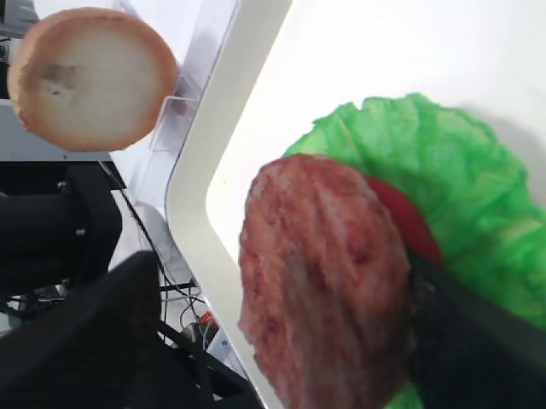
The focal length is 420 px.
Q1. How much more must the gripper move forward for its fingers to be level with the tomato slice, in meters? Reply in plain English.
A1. The forward distance from the fingertips along the gripper's pointing direction to the tomato slice is 0.011 m.

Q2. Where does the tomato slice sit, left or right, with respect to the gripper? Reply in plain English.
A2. Relative to my fingers, the tomato slice is on my right.

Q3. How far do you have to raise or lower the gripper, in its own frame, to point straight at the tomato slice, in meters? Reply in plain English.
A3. Relative to where the jaws point in the wrist view, the tomato slice is 0.007 m up.

